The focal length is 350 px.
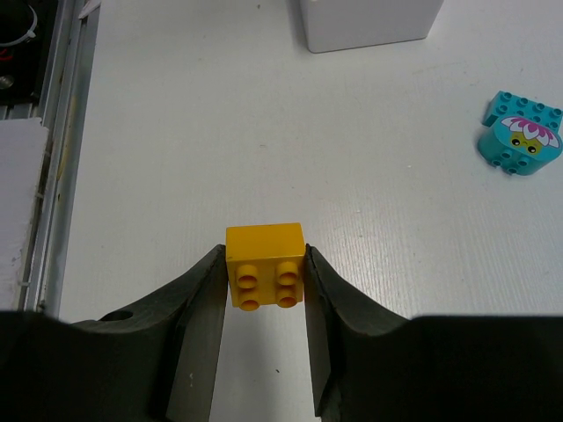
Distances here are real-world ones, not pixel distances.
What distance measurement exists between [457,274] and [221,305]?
0.266 metres

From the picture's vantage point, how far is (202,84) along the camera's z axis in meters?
0.398

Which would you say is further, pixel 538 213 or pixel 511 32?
pixel 511 32

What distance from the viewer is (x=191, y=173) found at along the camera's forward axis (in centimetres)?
36.2

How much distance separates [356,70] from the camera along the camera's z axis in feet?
1.287

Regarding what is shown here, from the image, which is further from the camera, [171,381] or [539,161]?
[539,161]

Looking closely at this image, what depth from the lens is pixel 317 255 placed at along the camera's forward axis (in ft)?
0.432

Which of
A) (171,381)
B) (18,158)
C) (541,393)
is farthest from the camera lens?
(18,158)

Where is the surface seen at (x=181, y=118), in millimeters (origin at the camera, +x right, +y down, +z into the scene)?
(-112, -110, 385)

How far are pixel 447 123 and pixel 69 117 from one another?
43.5 cm

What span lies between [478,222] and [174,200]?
302 mm

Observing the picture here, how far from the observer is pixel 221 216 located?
0.345 m

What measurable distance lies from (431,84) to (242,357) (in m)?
0.347

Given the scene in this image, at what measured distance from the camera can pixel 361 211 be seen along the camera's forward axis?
0.339 meters

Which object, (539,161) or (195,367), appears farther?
(539,161)

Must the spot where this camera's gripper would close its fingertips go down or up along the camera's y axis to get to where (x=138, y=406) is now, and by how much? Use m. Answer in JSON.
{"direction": "down", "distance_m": 0.017}

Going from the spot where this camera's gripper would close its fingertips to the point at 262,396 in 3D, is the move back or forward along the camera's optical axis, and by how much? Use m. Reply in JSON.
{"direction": "forward", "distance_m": 0.143}

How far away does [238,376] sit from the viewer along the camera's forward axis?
0.298m

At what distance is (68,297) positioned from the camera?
327 millimetres

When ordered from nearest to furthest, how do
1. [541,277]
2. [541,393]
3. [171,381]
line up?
[541,393] → [171,381] → [541,277]

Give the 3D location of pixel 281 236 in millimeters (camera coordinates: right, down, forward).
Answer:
(0, 8, 139)

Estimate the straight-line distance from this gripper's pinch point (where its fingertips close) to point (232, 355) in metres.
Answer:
0.191

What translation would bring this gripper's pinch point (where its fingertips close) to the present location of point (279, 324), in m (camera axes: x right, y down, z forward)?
(0.004, 0.081, 0.160)

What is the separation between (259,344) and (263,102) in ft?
0.834

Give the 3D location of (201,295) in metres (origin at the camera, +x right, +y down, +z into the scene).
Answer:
(-0.022, 0.022, 0.093)

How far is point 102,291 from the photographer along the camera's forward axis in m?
0.328

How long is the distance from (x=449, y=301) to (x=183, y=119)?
32.9 centimetres
